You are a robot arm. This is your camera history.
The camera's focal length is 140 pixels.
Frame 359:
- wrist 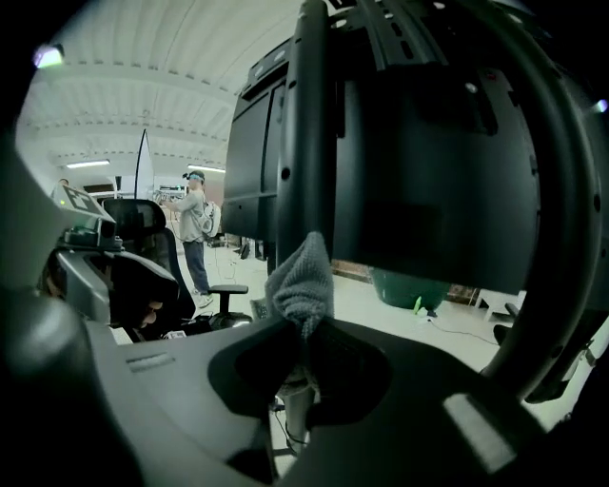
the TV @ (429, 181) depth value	11.9 cm
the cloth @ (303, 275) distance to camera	10.1 cm
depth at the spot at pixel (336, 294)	207.7 cm
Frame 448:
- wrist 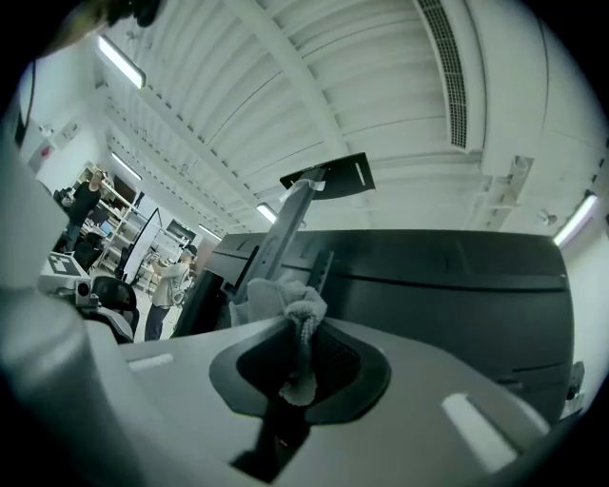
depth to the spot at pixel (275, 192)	216.7 cm
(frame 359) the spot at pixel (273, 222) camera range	28.4 cm
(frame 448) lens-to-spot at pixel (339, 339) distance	7.3 cm
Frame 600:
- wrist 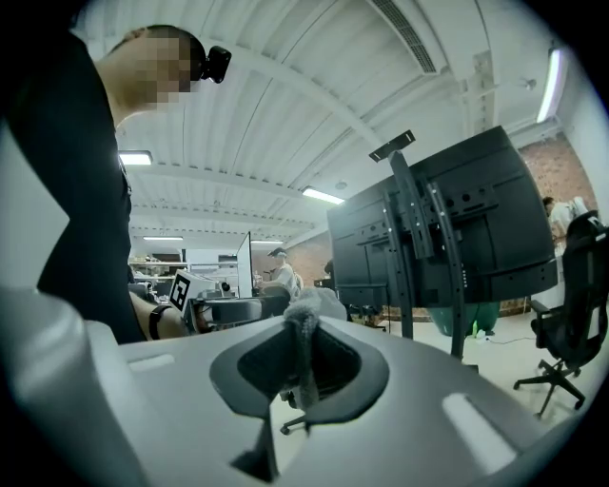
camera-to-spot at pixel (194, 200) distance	253.1 cm
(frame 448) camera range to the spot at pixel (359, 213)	186.3 cm
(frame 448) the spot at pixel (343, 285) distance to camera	24.1 cm
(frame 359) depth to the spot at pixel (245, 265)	309.1 cm
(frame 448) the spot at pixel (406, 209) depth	155.4 cm
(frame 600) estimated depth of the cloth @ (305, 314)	9.5 cm
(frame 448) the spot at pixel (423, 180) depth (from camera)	116.1 cm
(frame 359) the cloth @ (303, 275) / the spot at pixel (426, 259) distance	13.7 cm
